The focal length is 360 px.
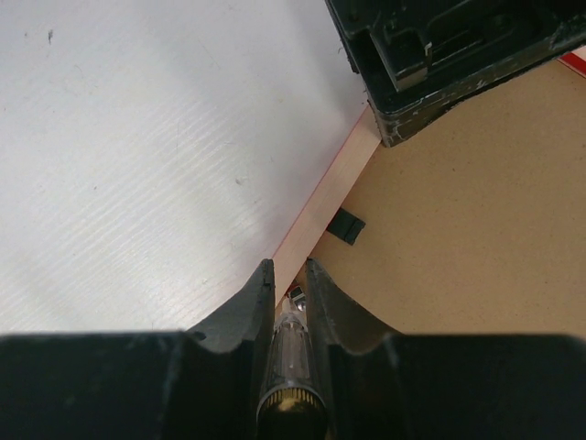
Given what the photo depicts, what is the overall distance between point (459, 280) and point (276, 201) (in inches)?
4.46

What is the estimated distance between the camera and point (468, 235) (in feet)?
0.659

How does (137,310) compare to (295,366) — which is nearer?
(295,366)

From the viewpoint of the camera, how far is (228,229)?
20.2 centimetres

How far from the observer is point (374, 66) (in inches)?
3.98

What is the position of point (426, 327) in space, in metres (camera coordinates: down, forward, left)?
(0.059, 0.203, -0.078)

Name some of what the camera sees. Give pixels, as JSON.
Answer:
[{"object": "clear-handled screwdriver", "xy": [290, 358]}]

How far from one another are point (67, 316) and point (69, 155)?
92mm

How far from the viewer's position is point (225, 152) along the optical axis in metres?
0.200

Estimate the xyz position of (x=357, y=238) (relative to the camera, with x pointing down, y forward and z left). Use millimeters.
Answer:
(8, 200, -38)

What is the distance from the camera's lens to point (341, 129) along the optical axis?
0.200m

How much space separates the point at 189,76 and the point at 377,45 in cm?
13.4

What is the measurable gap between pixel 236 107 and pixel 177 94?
3.4 centimetres

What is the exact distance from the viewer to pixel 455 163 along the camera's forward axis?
7.82 inches

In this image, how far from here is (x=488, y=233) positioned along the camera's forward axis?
0.201 metres

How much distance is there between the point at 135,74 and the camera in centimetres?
19.7

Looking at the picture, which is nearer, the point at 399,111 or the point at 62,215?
the point at 399,111
